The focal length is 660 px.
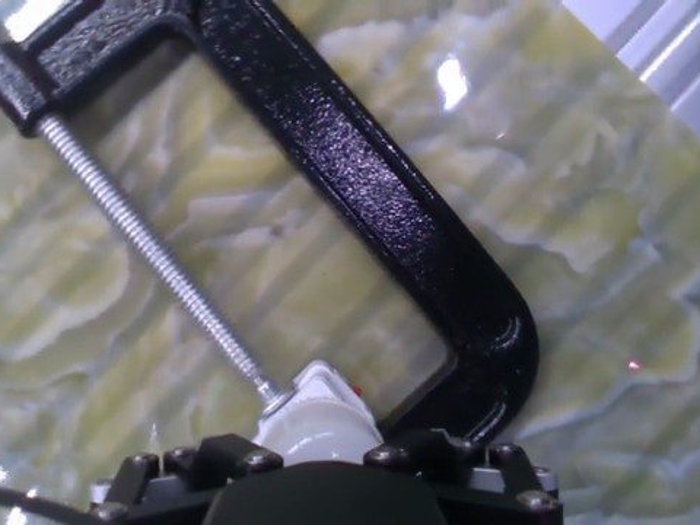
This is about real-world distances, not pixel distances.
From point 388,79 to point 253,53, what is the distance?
7.0 cm

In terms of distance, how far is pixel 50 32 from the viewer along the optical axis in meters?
0.314

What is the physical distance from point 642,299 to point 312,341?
0.172 m

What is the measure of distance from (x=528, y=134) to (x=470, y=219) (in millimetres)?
53

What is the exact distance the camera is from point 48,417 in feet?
1.087

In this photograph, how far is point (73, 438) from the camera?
1.089 ft

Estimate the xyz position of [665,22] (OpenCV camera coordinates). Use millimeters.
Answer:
(165, -125, 348)

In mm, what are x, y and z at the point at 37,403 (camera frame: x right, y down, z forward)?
(-158, 71, 331)

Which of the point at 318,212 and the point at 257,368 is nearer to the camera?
the point at 257,368

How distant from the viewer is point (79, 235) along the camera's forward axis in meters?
0.332

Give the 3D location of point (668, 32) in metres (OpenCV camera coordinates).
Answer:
(0.166, -0.120, 0.348)

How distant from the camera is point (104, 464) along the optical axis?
0.333 metres

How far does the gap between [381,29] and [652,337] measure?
8.33 inches

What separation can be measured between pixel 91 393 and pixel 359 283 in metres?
0.147

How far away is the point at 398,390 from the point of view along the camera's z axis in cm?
34.1

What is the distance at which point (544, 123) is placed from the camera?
13.51 inches

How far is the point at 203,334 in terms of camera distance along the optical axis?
0.335 meters

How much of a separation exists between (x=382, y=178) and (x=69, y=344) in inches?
7.03

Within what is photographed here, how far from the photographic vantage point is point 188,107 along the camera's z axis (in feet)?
1.094

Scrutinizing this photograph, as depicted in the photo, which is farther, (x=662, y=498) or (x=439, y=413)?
(x=662, y=498)

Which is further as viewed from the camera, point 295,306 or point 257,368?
point 295,306
